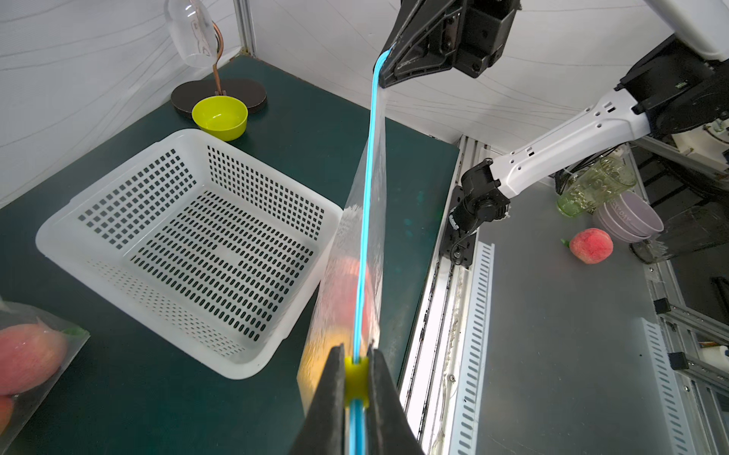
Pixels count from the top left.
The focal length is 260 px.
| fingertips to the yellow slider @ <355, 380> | 11 mm |
